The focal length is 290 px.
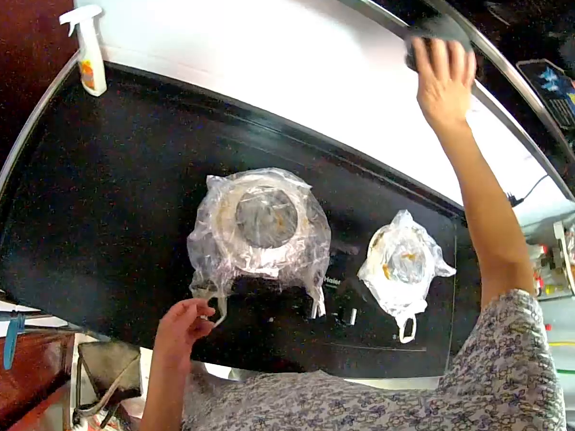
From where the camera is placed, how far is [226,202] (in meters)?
0.61

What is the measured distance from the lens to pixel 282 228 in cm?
62.8

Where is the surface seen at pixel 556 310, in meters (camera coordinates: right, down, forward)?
(1.072, 0.368, 0.753)

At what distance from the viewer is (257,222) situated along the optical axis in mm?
600

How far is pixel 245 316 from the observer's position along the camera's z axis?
0.66 metres

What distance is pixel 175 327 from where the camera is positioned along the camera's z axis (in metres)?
0.38

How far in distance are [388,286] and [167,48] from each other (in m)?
0.80

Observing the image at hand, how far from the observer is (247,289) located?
62.4 cm

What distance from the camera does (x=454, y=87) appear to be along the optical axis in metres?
0.33

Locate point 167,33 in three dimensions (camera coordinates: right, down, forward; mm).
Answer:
(-284, -418, 539)

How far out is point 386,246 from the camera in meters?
0.72

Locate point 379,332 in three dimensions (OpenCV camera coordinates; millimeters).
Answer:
(239, 308, 704)

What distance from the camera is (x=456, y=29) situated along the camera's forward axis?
255mm
